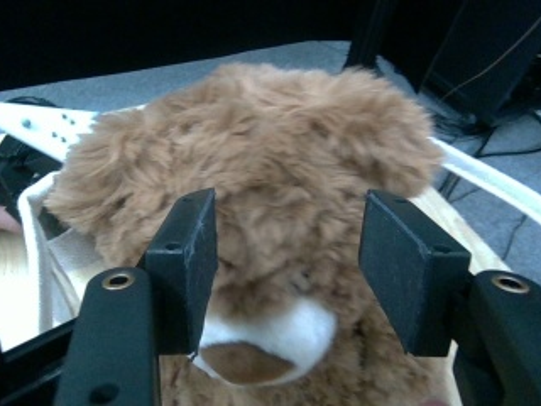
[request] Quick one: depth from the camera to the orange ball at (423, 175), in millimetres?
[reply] I don't see the orange ball anywhere in the frame.
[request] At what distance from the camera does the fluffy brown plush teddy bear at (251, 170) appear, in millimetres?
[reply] 114 mm.
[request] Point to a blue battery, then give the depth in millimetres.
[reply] The camera can't see the blue battery from here.
